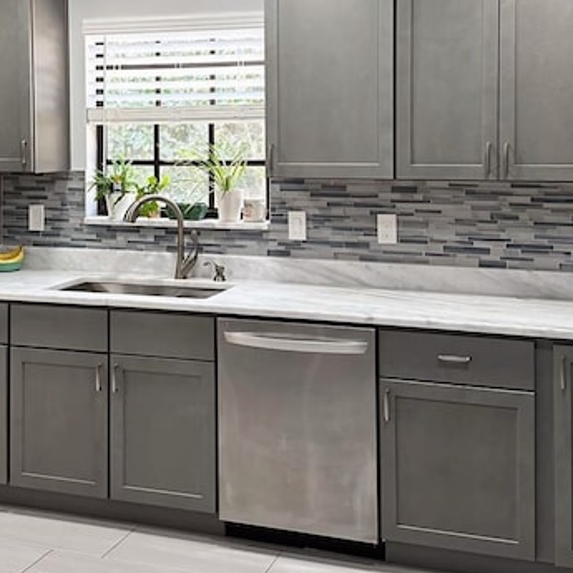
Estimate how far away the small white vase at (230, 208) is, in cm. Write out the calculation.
Opposite edges: (231, 189), (231, 223)
Actual size ≈ 15.2 cm
Size in pixels = 223 - 189 = 34 px
Focal length ≈ 1000 px
Depth = focal length * actual size / size in pixels = 1000 * 15.2 / 34 = 447.1 cm
